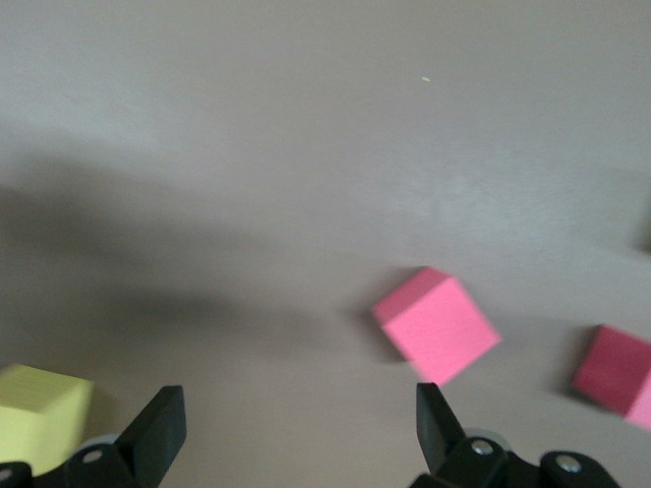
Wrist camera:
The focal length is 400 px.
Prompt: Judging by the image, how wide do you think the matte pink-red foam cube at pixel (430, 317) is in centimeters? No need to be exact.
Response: about 6 cm

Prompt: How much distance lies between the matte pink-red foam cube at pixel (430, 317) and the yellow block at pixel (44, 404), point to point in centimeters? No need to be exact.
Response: about 29 cm

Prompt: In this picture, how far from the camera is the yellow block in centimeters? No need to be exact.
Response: about 29 cm

